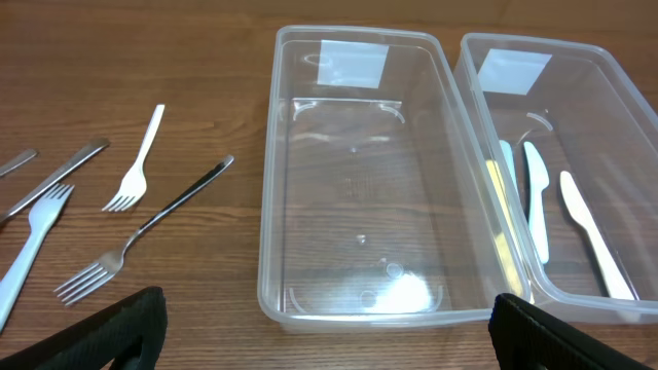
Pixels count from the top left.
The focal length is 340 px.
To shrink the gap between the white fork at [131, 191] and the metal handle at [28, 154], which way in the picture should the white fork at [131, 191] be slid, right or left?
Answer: left
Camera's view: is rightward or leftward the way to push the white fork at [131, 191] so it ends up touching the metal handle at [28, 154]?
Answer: leftward
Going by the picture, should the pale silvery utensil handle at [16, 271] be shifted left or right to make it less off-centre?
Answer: right
